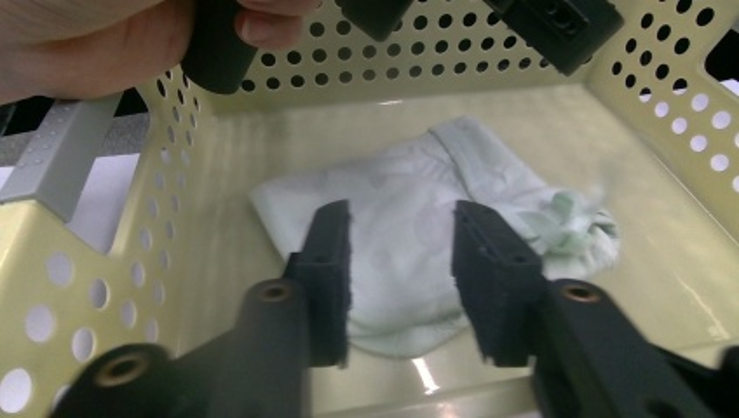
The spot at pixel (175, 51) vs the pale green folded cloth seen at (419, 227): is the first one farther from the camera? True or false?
False
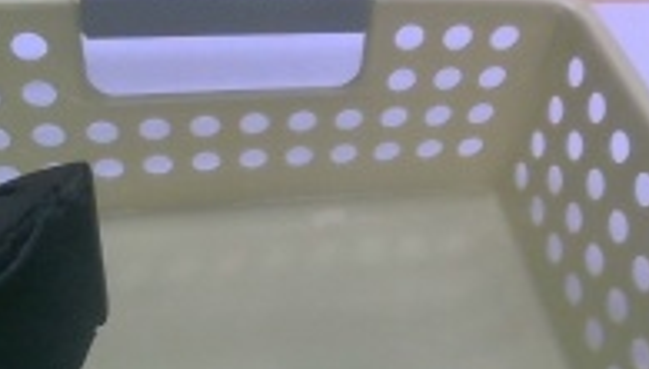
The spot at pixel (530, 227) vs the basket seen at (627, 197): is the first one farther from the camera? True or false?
True
